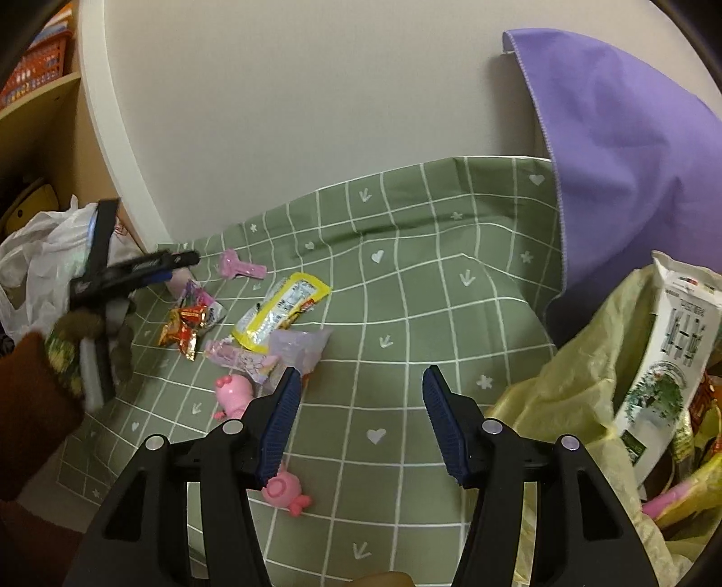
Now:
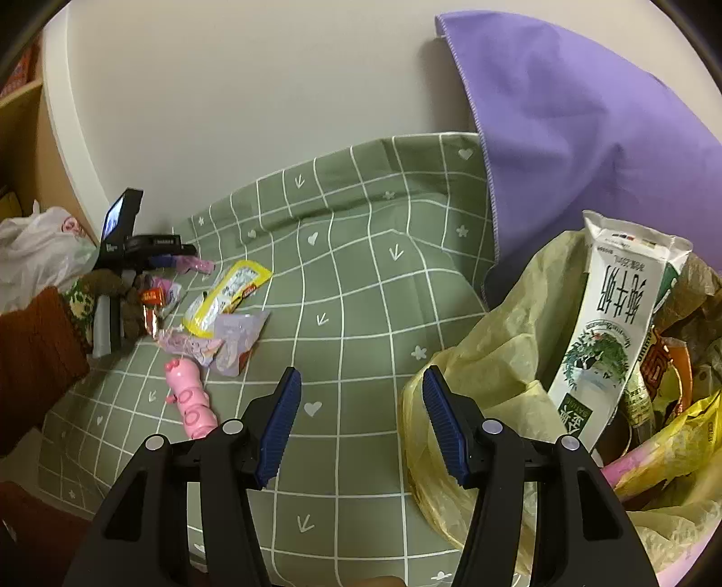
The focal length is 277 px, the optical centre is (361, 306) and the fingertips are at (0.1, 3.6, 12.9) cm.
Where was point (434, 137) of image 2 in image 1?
[507, 160]
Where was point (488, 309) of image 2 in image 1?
[553, 341]
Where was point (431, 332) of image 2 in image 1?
[498, 362]
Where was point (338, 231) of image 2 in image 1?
[404, 250]
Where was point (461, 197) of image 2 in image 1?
[529, 222]
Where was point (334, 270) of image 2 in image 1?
[400, 291]
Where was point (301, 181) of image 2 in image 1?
[367, 195]
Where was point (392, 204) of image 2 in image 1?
[460, 225]
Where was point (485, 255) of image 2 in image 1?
[549, 284]
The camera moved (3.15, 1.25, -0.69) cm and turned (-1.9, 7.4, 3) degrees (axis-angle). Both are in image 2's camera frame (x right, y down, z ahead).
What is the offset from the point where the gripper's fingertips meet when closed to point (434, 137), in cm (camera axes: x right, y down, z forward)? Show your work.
In image 1: (507, 160)
Lens distortion: too large to triangulate
Depth ≈ 22.8 cm
Right of the camera ≈ 7.1 cm
Down from the camera ≈ -16.5 cm
From the fingertips = (right, down, depth) - fingertips = (7.1, -16.5, 22.8) - (0.1, 3.6, 12.9) = (7.0, -20.1, 9.9) cm
Between the fingers? no
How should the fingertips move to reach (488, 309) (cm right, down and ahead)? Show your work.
In image 1: (553, 341)
Lens distortion: too large to triangulate
Depth ≈ 25.4 cm
Right of the camera ≈ 12.6 cm
Down from the camera ≈ 0.3 cm
From the fingertips = (right, down, depth) - fingertips = (12.6, 0.3, 25.4) - (0.1, 3.6, 12.9) = (12.5, -3.3, 12.5) cm
Between the fingers? no
